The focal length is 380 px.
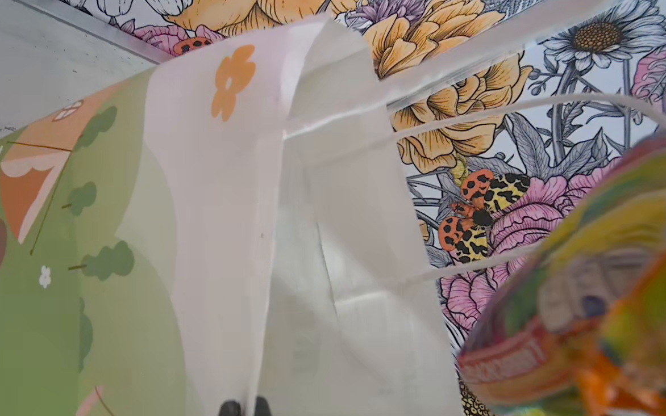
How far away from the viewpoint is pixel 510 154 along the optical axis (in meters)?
0.673

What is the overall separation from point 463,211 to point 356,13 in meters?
0.348

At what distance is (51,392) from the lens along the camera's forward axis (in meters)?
0.127

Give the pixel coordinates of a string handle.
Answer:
(481, 114)

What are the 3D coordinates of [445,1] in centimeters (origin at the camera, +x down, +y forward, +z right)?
(-26.6, 57.4, 14.6)

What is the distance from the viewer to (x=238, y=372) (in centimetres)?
9.3

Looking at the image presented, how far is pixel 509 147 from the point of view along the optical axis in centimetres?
67.5

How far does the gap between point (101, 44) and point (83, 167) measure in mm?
314

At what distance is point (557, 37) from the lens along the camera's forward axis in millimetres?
657

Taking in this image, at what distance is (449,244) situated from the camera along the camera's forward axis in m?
0.704

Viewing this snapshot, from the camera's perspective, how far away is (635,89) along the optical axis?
2.010ft

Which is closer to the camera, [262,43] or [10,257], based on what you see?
[262,43]

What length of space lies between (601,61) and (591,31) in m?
0.043

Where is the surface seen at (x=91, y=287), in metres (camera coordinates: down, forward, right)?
(0.028, 0.125, -0.089)

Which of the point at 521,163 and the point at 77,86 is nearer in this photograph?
the point at 77,86

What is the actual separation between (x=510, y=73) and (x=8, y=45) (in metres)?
0.684

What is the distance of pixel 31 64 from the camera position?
0.967 ft

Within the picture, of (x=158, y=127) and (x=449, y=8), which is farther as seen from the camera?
(x=449, y=8)
